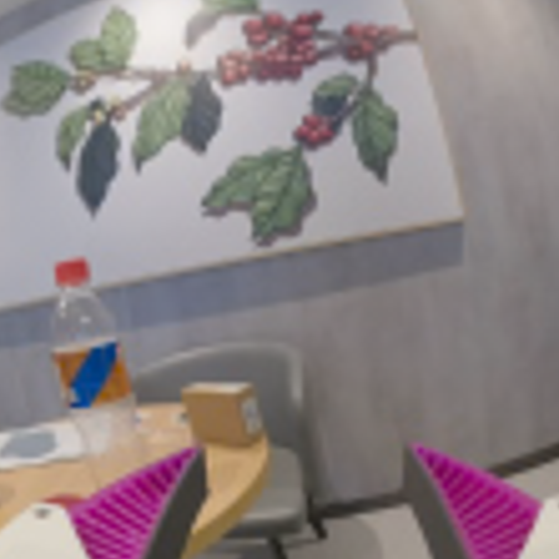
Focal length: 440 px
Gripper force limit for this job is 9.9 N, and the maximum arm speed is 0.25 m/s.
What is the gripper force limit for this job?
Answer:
9.9 N
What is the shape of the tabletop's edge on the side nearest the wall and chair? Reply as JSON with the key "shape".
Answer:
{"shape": "curved"}
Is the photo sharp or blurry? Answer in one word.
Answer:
Blurry
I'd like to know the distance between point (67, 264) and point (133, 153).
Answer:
around 50.1in
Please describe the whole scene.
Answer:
A wooden table holds a clear bottle with a red cap and a small brown box, with a grey chair pulled up beside it. On the grey wall behind hangs a large picture of branches with green leaves and red berries. Two gripper fingers with ridged magenta pads reach in from the bottom of the view.
